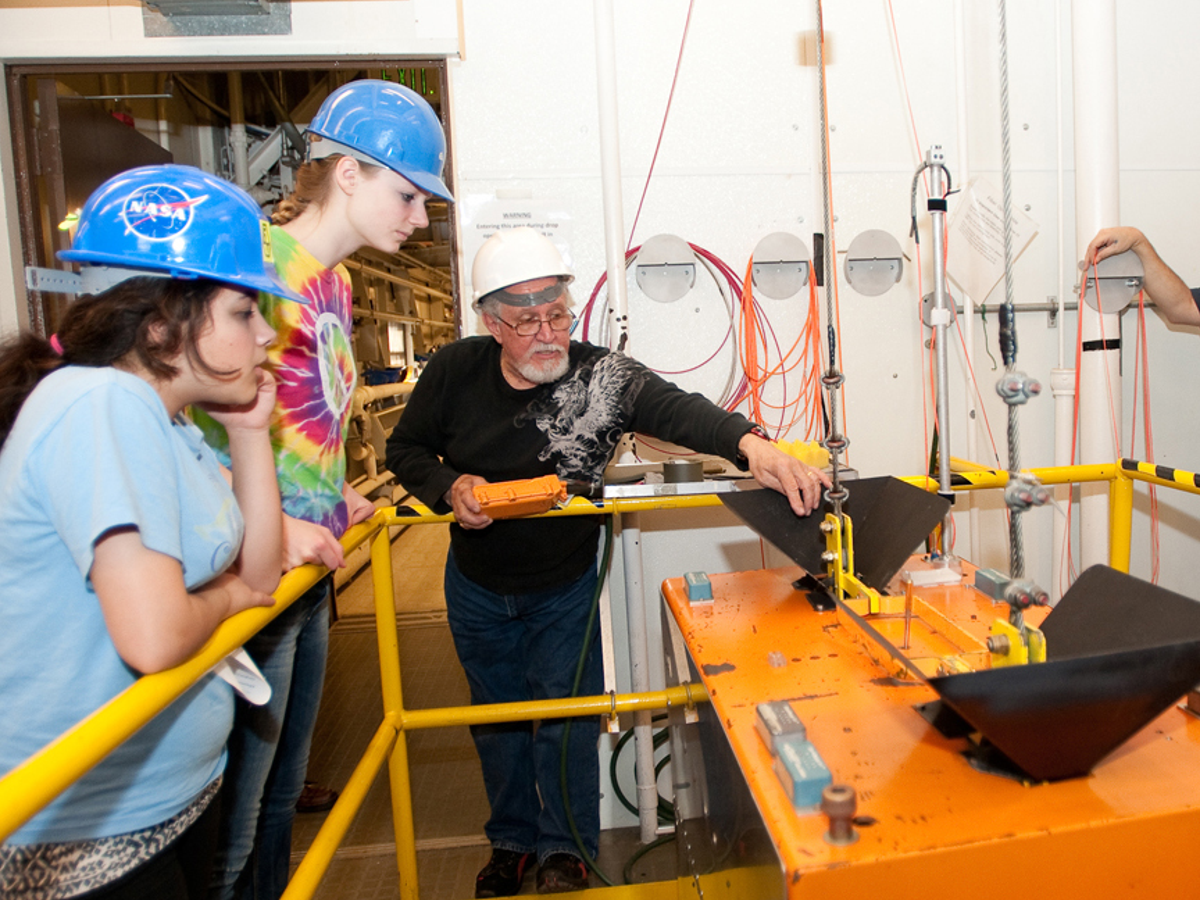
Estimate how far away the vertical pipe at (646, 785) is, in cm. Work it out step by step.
Endpoints: (641, 710), (650, 842)
Physical size: about 37.9 cm
Size in pixels = sqrt((650 - 641)^2 + (842 - 710)^2) = 132 px
Focal length: about 930 px
Depth = focal length * physical size / size in pixels = 930 * 37.9 / 132 = 267.0 cm
